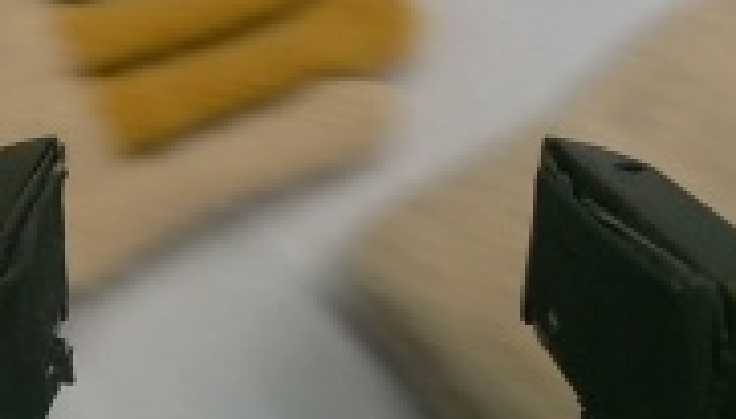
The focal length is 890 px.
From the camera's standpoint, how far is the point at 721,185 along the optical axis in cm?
17.3

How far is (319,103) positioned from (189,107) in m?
0.03

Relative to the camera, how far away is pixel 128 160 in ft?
0.52

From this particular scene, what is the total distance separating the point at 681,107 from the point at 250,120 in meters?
0.08

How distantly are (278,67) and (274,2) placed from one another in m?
0.01

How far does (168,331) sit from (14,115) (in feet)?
0.17

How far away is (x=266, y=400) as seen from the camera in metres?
0.14

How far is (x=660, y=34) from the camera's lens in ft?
0.62

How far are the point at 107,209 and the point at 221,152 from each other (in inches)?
0.94

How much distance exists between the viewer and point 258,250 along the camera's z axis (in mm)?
156

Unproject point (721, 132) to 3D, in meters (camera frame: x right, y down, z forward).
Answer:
(0.065, -0.015, 0.178)

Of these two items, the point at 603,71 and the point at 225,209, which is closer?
the point at 225,209

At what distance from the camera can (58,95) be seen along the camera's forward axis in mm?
163

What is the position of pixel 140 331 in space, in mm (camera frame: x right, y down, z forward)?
(-39, 21, 147)

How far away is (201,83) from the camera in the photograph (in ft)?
0.55

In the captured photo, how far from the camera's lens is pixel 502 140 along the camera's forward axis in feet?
0.57

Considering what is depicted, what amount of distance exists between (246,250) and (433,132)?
0.143 ft

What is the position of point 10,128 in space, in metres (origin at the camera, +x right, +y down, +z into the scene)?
(-0.068, -0.015, 0.159)

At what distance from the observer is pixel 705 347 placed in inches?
3.05

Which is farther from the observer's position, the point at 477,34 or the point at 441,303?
the point at 477,34
